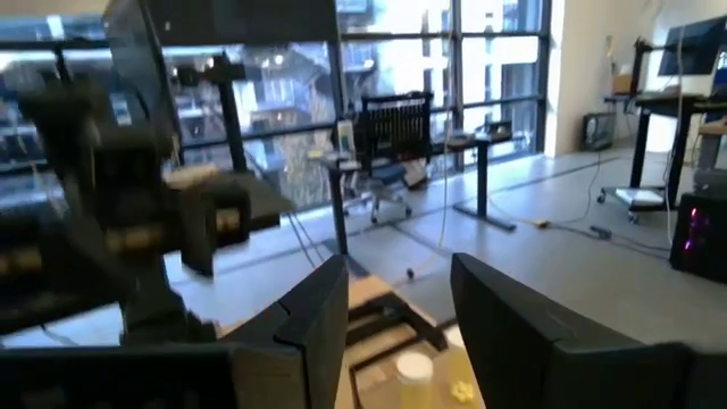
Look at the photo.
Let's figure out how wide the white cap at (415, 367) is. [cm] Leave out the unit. 2.6
